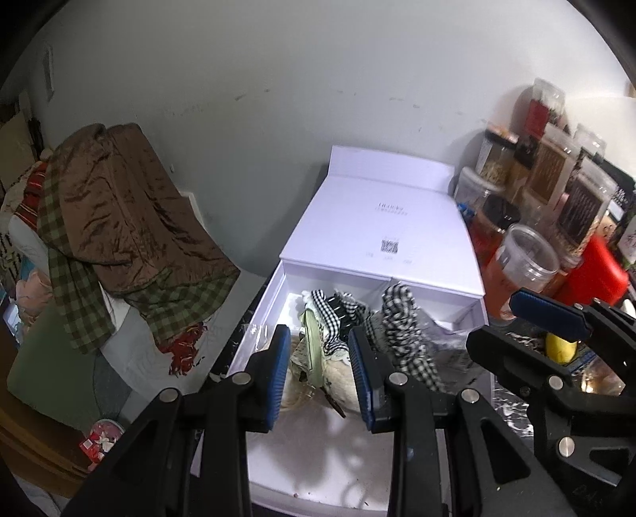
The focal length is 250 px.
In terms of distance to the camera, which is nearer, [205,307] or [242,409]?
[242,409]

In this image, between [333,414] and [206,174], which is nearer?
[333,414]

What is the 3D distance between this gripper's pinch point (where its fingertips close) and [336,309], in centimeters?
9.9

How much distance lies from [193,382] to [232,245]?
0.445 meters

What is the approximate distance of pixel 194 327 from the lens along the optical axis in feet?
1.861

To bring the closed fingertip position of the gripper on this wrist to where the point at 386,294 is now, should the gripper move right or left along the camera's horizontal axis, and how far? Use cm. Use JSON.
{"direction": "right", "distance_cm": 5.2}

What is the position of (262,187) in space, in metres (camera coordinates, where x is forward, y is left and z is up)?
(0.550, 0.130, 0.196)

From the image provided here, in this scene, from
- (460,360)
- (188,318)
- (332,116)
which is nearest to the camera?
(460,360)

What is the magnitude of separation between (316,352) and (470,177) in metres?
0.345

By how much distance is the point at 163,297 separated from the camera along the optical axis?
0.558 meters

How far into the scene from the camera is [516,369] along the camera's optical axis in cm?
6.9

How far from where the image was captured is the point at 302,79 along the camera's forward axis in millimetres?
338

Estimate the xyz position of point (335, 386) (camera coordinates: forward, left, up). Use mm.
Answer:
(164, -13, -86)

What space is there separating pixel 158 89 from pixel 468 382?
2.705ft

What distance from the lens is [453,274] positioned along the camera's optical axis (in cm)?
23.5

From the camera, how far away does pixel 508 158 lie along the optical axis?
26.1 centimetres

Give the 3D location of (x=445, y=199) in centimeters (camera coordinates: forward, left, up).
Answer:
(35.5, -21.3, 11.7)

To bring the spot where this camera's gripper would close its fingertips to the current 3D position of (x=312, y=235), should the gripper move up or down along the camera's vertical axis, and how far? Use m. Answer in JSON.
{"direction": "up", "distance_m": 0.073}

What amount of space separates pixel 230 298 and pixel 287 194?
323mm

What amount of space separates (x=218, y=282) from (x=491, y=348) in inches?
26.66

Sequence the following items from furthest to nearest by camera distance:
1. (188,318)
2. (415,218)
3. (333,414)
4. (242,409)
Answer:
(188,318) > (415,218) > (333,414) > (242,409)

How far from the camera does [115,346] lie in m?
0.437

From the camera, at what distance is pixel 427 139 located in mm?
344

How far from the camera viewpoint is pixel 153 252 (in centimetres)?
53.6

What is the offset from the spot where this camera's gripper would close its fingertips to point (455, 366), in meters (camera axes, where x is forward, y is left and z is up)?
(0.025, -0.106, -0.040)

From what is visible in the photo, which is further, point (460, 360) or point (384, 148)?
point (384, 148)

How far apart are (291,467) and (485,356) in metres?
0.184
